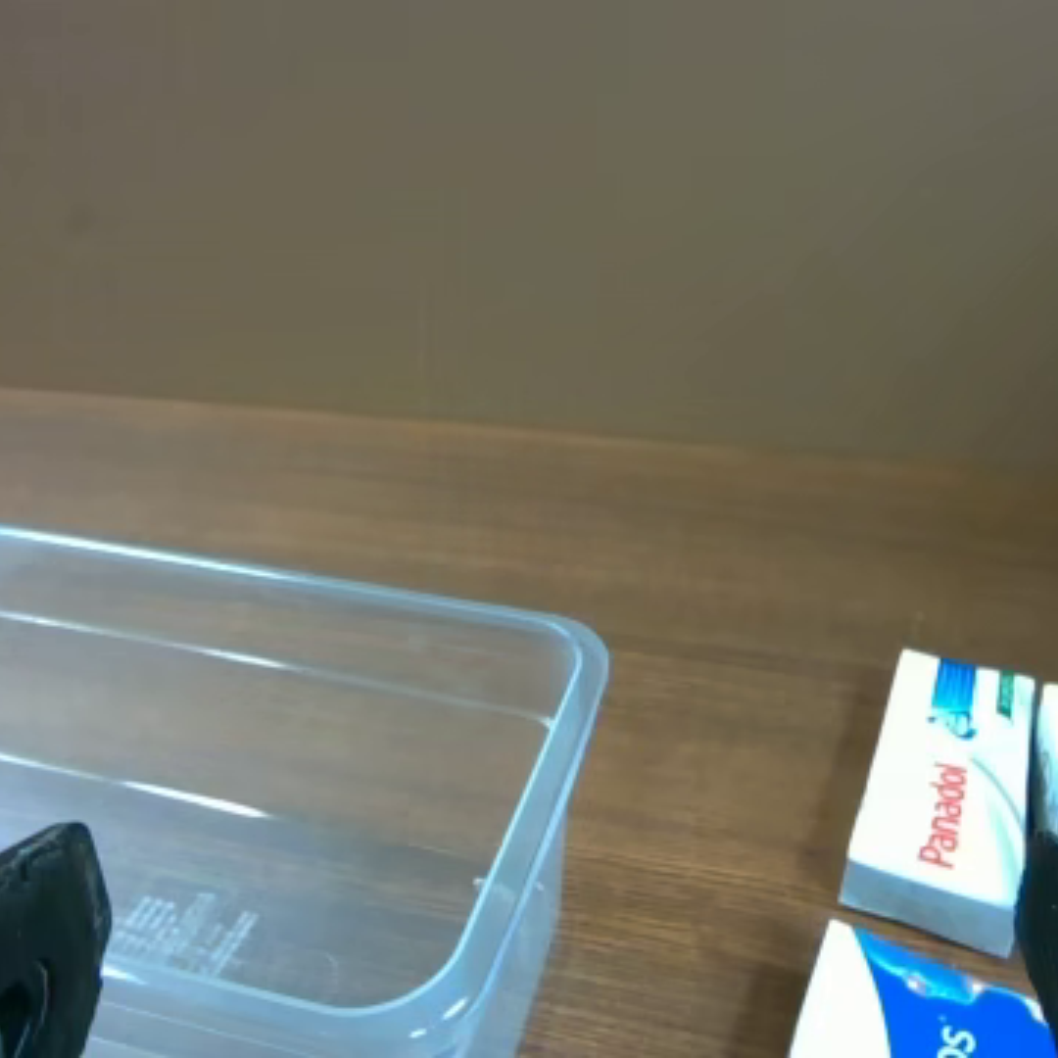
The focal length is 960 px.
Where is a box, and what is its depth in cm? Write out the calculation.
Position in the image: (938, 836)
Edge pixels: (867, 782), (1024, 818)
Span in pixels = √((1024 − 867)² + (818 − 782)²) = 161 px
Actual span ≈ 4.9 cm
Depth = focal length × actual span ÷ span in pixels = 960 × 4.9 ÷ 161 = 29.2 cm
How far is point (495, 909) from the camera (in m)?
0.179
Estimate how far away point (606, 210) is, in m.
0.565
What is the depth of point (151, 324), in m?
0.656
